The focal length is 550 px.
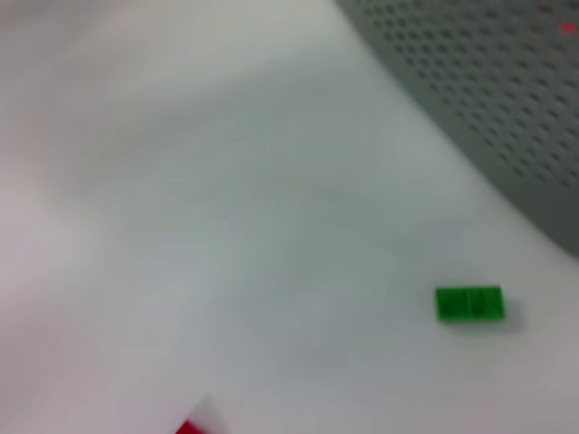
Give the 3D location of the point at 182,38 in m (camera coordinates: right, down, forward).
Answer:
(-0.076, -0.122, 0.374)

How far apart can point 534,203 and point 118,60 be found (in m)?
0.276

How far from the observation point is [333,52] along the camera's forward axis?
1.166 feet

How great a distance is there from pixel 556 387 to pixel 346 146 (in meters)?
0.169

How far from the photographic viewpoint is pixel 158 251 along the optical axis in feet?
1.044

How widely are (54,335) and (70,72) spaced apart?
0.178 meters

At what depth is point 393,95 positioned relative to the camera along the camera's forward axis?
0.338m

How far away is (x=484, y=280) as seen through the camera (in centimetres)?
29.1

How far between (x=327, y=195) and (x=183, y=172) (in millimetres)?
90

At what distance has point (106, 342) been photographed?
0.302m

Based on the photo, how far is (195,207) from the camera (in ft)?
1.069

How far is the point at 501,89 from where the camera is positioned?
23.8 cm

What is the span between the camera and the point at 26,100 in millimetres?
370

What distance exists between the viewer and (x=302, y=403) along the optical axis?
279 mm

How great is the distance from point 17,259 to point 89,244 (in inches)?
1.73

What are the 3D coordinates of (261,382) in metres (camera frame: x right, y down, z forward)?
(-0.018, 0.085, 0.285)

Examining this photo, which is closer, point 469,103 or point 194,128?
point 469,103

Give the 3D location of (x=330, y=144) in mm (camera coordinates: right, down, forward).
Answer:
(21, -45, 331)

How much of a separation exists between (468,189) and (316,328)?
0.381 feet

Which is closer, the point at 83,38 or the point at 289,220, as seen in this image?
the point at 289,220

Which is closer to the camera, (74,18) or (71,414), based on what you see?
(71,414)
